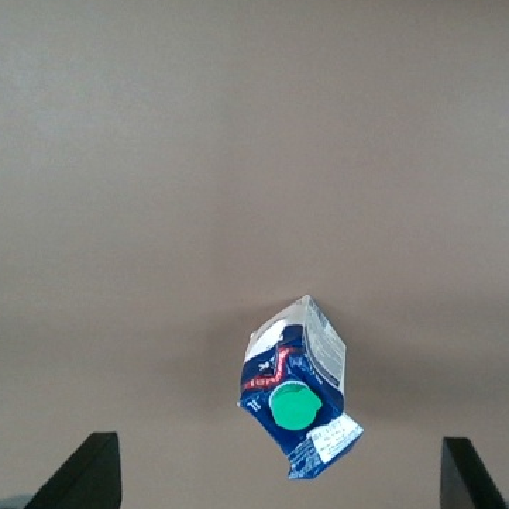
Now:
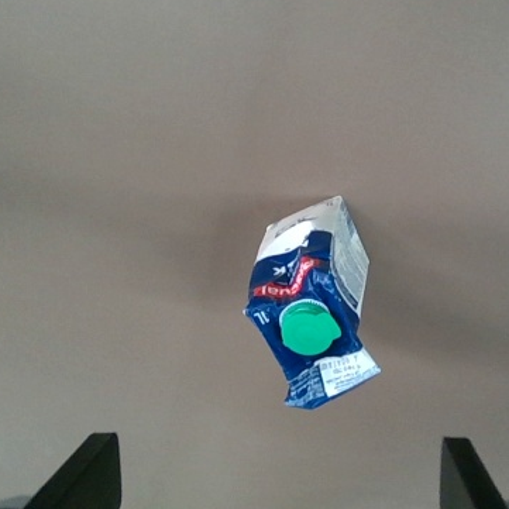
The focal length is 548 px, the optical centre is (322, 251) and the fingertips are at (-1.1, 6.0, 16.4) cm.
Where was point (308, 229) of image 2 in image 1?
[282, 326]
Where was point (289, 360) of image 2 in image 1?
[284, 437]
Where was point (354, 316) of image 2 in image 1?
[336, 392]
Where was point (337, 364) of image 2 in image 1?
[326, 432]
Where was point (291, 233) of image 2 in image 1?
[269, 333]
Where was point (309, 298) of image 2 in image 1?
[290, 379]
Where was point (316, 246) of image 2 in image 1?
[290, 337]
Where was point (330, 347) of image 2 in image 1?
[315, 417]
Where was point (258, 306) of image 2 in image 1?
[249, 396]
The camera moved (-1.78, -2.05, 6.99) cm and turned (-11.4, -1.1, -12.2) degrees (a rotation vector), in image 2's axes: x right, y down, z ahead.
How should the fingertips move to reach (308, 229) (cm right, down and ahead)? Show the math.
Match in image 1: (282, 326)
Lens distortion: small
Corrected for the turn = (282, 326) rotated by (11.4, 1.1, 12.2) degrees = (289, 208)
Disparity in y = 208 − 229 = -21 px
Pixels from centre = 208 − 251 = -43 px
Depth = (focal length × move down − pixels from centre × move ahead) ÷ disparity = (548 × (-2.05) − (-43) × 6.99) ÷ (-21) = (-1123.4 − (-300.57)) ÷ (-21) = -822.83 ÷ (-21) = 39.2 cm
Right of the camera = (x − centre x) × depth ÷ focal length = (308 − 322) × 39.2 ÷ 548 = -1.0 cm
Down from the camera = (y − centre y) × depth ÷ focal length = (229 − 251) × 39.2 ÷ 548 = -1.6 cm
From the fingertips = (right, down, depth) − fingertips = (-1.0, -1.6, 39.2) − (-1.1, 6.0, 16.4) = (0.1, -7.6, 22.8) cm
Between the fingers? no
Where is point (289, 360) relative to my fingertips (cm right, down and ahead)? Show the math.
Match in image 1: (284, 437)
Lens distortion: small
Corrected for the turn = (284, 437) rotated by (11.4, 1.1, 12.2) degrees = (271, 312)
Disparity in y = 312 − 360 = -48 px
Pixels from centre = 312 − 251 = 61 px
Depth = (focal length × move down − pixels from centre × move ahead) ÷ disparity = (548 × (-2.05) − 61 × 6.99) ÷ (-48) = (-1123.4 − 426.39) ÷ (-48) = -1549.79 ÷ (-48) = 32.3 cm
Right of the camera = (x − centre x) × depth ÷ focal length = (289 − 322) × 32.3 ÷ 548 = -1.9 cm
Down from the camera = (y − centre y) × depth ÷ focal length = (360 − 251) × 32.3 ÷ 548 = 6.4 cm
From the fingertips = (right, down, depth) − fingertips = (-1.9, 6.4, 32.3) − (-1.1, 6.0, 16.4) = (-0.8, 0.4, 15.9) cm
Between the fingers? no
